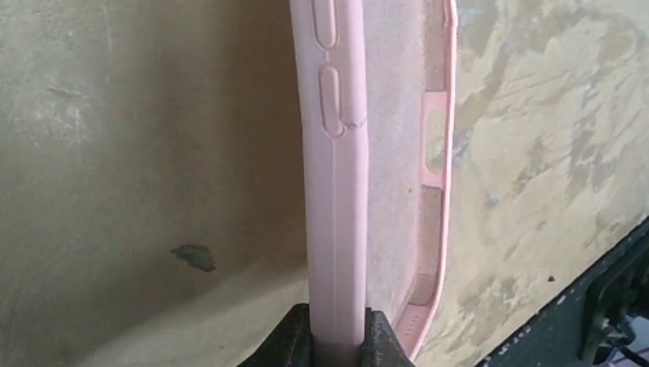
The actual distance between the spot at (172, 285) and the spot at (184, 351) is close to 2.2 centimetres.
The depth at the spot at (532, 158) is 26.9 centimetres.
Measured in 3D, the distance from the spot at (61, 169) to the spot at (94, 285) is 2.8 centimetres.
The distance of the spot at (300, 268) from the spot at (532, 158) is about 14.2 centimetres.
Measured from the camera, the farther of the spot at (94, 285) and the spot at (300, 268) is the spot at (300, 268).
The distance from the camera to the spot at (172, 285) comes out to 14.8 centimetres.
Along the optical axis, the spot at (580, 180) is offset behind the spot at (61, 169) by 20.7 centimetres.
